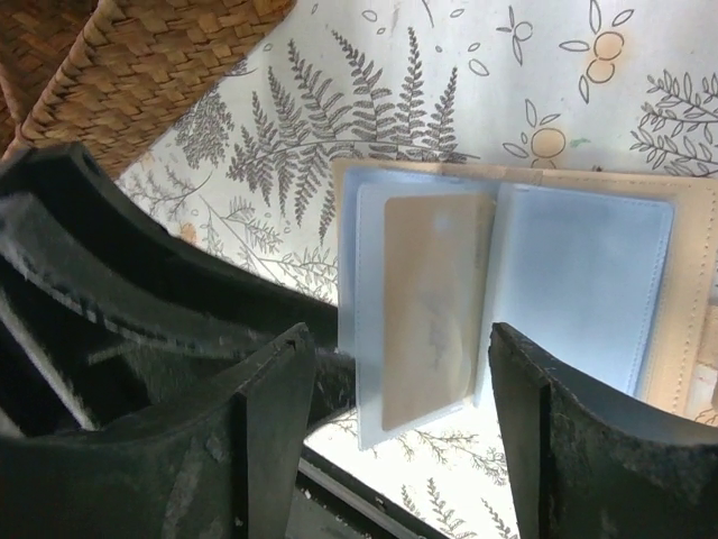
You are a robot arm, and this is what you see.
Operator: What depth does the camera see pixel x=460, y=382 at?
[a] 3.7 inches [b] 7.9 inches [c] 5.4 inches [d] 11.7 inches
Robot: [b] 7.9 inches
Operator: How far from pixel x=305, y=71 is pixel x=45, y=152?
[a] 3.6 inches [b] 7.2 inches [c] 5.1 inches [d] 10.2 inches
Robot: [c] 5.1 inches
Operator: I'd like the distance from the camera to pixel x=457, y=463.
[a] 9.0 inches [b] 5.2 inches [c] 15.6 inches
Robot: [a] 9.0 inches
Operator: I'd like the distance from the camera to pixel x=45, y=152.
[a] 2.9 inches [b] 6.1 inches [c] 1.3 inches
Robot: [b] 6.1 inches
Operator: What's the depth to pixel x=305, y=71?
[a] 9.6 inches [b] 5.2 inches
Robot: [a] 9.6 inches
